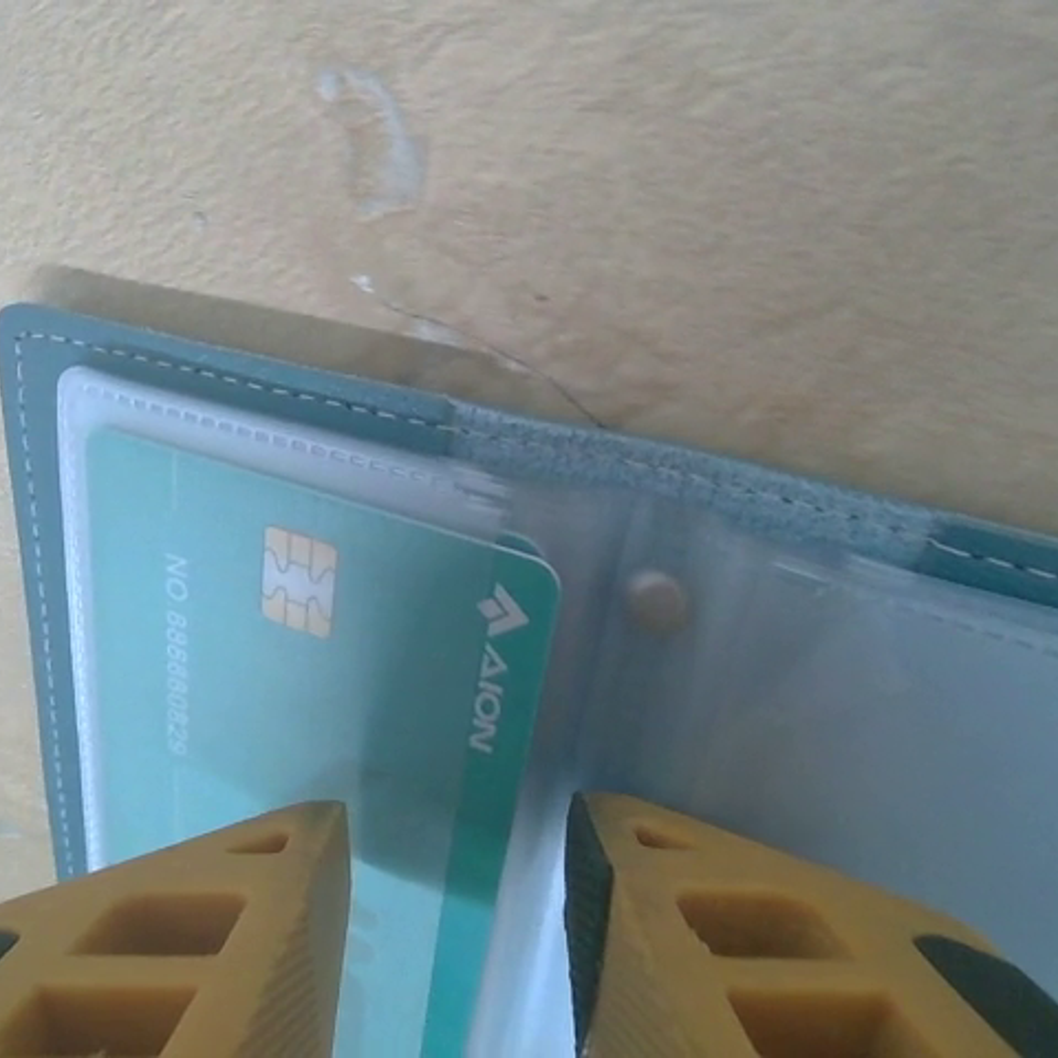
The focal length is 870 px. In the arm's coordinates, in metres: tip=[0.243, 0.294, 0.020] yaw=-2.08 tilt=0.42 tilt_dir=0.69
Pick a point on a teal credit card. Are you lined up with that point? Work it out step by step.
Teal credit card: at (309, 640)
Going straight down, the gripper lands at: (464, 835)
Gap right in the image: about -0.018 m
Gap up in the image: about 0.021 m
Image right, in the arm's axes = (cos(yaw), sin(yaw)) = (cos(-2.08), sin(-2.08)) = (-0.487, -0.873)
Image up, in the arm's axes = (-sin(yaw), cos(yaw)) = (0.873, -0.487)
Move = gap right * image right + gap up * image up = -0.018 * (-0.487, -0.873) + 0.021 * (0.873, -0.487) = (0.027, 0.005) m
Target = tip + move = (0.243, 0.294) + (0.027, 0.005) = (0.270, 0.299) m
Length of the move = sqrt(0.027^2 + 0.005^2) = 0.027 m
Lined up (within 0.02 m)? 0.027 >= 0.02, so no
